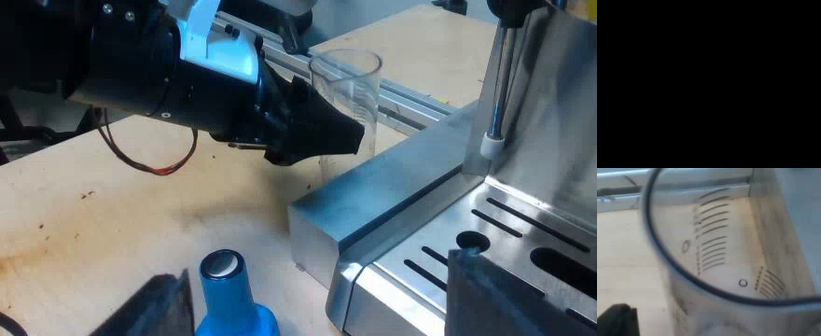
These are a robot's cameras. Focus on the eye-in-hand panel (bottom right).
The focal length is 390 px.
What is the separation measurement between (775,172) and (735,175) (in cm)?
4.3

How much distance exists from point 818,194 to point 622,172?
0.332ft

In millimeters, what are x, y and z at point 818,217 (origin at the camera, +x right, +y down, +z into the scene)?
(47, -15, 165)

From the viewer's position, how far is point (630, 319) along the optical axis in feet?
0.372

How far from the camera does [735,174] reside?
8.63 inches

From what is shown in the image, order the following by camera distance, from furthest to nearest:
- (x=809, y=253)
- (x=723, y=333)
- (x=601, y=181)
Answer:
(x=601, y=181)
(x=723, y=333)
(x=809, y=253)

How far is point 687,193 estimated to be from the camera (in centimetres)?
22.3

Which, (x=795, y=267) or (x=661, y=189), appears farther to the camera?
(x=661, y=189)

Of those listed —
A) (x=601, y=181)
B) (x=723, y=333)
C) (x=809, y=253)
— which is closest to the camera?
(x=809, y=253)

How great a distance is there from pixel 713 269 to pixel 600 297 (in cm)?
5.8

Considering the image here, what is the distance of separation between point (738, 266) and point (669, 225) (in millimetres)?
45

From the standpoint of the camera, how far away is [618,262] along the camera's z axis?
206 millimetres

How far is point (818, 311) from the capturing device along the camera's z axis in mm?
150

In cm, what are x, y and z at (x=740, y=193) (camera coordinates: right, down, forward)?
(1.9, -3.5, 23.2)

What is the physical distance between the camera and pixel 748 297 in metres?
0.186

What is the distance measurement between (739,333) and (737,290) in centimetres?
2.5

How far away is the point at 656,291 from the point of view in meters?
0.198

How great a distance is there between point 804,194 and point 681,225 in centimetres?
7.5

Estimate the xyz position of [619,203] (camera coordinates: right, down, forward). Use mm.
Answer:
(-50, -27, 222)

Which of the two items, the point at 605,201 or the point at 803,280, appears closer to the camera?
the point at 803,280

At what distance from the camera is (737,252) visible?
0.213 m

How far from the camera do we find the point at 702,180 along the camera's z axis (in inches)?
8.62

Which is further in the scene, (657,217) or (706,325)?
(657,217)
